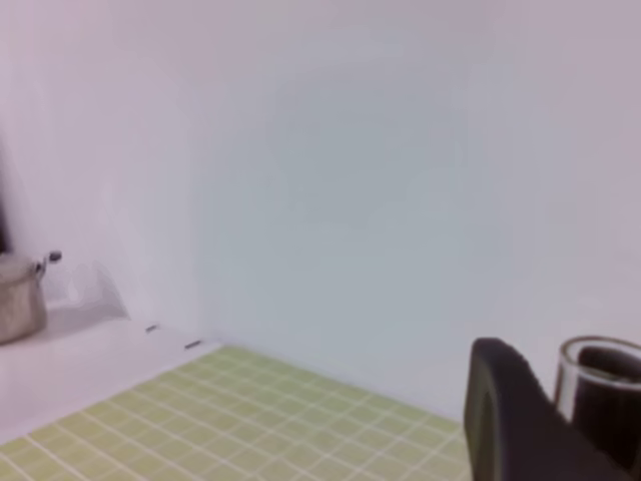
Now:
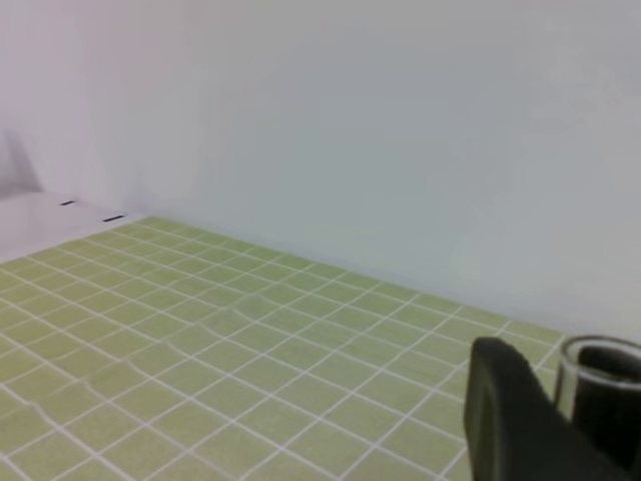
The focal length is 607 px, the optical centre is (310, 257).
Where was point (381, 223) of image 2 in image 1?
[424, 365]
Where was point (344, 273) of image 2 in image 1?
[395, 405]
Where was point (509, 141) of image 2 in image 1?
[524, 310]
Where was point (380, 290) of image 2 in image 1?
[426, 422]
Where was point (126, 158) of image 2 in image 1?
[205, 295]
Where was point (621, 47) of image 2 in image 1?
[604, 249]
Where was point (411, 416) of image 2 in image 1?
out of view
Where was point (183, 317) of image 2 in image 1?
[266, 450]
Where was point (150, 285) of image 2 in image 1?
[235, 418]
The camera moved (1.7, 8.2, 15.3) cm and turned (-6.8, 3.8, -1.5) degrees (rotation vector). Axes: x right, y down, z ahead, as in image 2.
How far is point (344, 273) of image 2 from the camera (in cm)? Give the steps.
In image 1: (395, 405)
Lens distortion: small
Without the rotation = (395, 405) rotated by (6.8, -3.8, 1.5) degrees = (350, 331)
Shift in y = 331 - 273 = 58 px
Pixels from centre = 331 - 257 = 74 px
Depth = (focal length · move down - pixels from centre · move ahead) / shift = (607 · 8.2 - 74 · 15.3) / 58 = (4977.4 - 1132.2) / 58 = 3845.2 / 58 = 66.3 cm
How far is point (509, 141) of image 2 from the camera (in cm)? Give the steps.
In image 1: (524, 310)
Lens distortion: small
Without the rotation = (524, 310) rotated by (6.8, -3.8, 1.5) degrees = (478, 242)
Shift in y = 242 - 141 = 101 px
Pixels from centre = 242 - 257 = -15 px
Depth = (focal length · move down - pixels from centre · move ahead) / shift = (607 · 8.2 - (-15) · 15.3) / 101 = (4977.4 - (-229.5)) / 101 = 5206.9 / 101 = 51.6 cm
